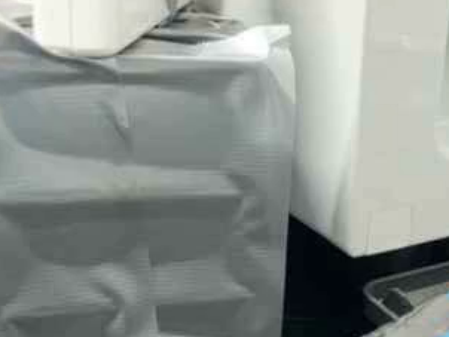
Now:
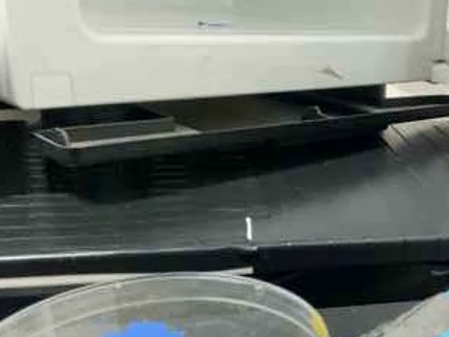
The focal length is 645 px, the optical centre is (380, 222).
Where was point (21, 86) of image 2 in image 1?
[356, 230]
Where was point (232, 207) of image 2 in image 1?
out of view
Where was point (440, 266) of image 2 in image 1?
out of view
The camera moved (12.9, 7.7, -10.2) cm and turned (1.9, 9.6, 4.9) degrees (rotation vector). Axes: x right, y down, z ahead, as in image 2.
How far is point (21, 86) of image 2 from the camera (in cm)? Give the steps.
In image 1: (356, 230)
Lens distortion: too large to triangulate
Depth ≈ 31.6 cm
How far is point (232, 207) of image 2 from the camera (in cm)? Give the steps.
In image 1: out of view, so can't triangulate
Depth ≈ 32.0 cm
